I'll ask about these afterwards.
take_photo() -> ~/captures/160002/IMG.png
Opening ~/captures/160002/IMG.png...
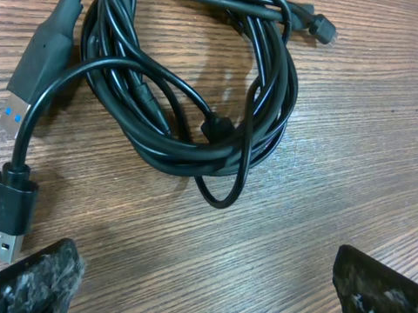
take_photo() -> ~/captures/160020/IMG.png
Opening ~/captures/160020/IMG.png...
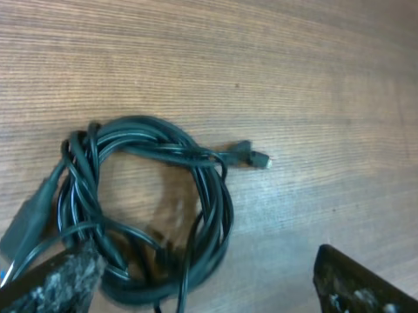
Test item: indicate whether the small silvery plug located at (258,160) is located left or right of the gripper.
right
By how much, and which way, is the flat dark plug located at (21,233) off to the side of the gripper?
left 80 mm
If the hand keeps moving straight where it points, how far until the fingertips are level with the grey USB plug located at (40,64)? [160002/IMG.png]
22 mm
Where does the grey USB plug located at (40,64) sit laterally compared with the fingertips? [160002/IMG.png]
left 53 mm
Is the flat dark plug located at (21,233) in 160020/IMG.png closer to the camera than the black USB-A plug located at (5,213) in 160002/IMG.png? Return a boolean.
false
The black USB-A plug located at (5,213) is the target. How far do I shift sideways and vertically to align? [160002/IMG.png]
left 62 mm, up 19 mm
